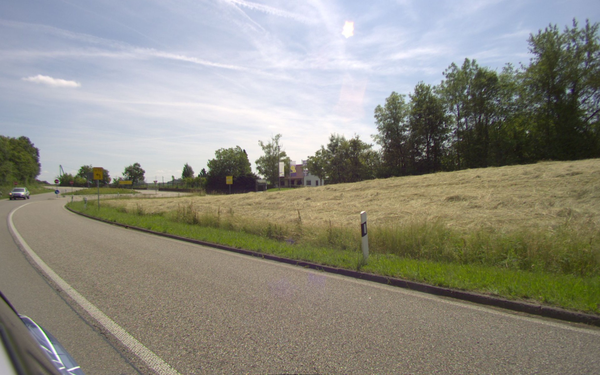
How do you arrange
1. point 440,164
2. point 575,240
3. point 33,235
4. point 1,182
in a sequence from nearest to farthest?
point 575,240, point 33,235, point 440,164, point 1,182

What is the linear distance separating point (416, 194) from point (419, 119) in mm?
23488

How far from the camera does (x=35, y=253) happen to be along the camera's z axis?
26.1 feet

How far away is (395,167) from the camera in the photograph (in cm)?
3196

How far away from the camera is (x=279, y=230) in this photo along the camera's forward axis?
406 inches

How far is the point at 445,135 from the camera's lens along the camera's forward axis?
29.7 m

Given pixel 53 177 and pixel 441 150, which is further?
pixel 53 177

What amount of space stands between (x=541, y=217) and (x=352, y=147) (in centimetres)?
2840

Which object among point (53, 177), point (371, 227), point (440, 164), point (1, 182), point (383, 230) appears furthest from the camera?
point (1, 182)

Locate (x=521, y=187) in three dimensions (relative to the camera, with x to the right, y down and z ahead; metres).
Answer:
(8.08, 0.02, 11.12)

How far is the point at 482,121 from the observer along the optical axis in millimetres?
27972

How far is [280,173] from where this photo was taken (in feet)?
216

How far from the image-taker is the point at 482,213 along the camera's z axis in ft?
30.9

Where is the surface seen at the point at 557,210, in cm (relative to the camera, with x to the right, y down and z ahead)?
(708, 62, 841)

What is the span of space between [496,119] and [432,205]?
73.5 feet

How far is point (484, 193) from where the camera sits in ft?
36.3

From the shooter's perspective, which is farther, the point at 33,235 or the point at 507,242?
the point at 33,235

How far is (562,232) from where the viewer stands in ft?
19.8

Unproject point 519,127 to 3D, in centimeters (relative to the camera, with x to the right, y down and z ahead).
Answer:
(1799, -463, 2506)

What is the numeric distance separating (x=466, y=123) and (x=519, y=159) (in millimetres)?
5533

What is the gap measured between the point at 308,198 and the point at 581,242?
12.2m

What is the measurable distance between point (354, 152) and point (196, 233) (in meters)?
29.4

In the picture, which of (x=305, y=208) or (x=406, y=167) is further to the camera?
(x=406, y=167)
